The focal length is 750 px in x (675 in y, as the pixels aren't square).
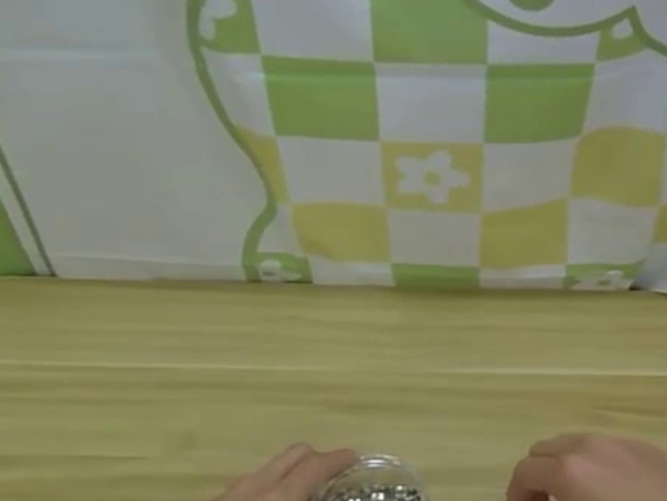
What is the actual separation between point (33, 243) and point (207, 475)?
27.8cm

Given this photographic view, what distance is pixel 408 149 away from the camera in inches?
20.77

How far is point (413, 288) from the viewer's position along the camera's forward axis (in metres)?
0.667

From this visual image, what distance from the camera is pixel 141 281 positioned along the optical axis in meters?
0.712

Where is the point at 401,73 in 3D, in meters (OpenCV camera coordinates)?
(0.042, -0.128, 0.485)

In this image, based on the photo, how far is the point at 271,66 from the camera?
50.0cm

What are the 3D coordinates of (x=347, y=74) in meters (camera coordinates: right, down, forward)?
(0.007, -0.127, 0.491)

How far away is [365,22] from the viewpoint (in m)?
0.463

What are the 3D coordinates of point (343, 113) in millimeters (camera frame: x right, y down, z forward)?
(6, -103, 515)

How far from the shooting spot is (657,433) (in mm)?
509

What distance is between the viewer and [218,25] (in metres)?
0.488

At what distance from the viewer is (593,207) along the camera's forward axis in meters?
0.557

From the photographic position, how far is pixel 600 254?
23.44 inches
